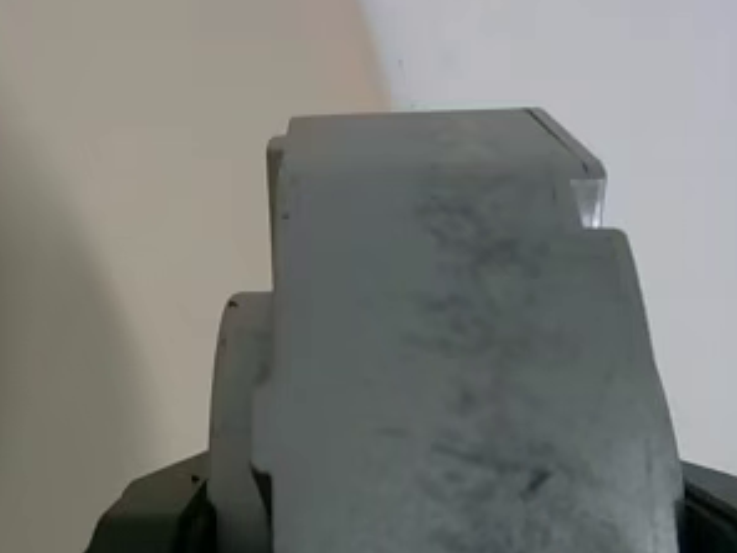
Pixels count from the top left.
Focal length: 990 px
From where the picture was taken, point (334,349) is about 74 millimetres away.
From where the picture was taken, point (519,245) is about 81 millimetres away.
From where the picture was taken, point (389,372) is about 73 millimetres away.
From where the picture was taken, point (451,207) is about 84 millimetres away.
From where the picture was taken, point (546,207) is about 84 millimetres away.
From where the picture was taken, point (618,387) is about 73 millimetres away.
